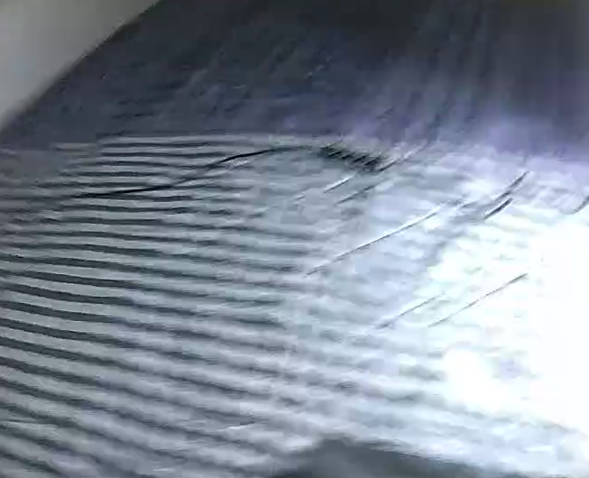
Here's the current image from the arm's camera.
Which is nearer to us in this shot, the spot at (410, 330) or the spot at (289, 220)?
The spot at (410, 330).
Is the spot at (383, 298) located more distant from the camera compared to the spot at (324, 223)? True or false?
False.
At what distance from the camera does the spot at (304, 95) appear? I need it in millimeters.
~706 mm.
Does the spot at (32, 402) lie beyond 180 mm of the camera? True or false?
True.
How far does the camera sit from the spot at (518, 344)? I need it in millimeters.
~380 mm.
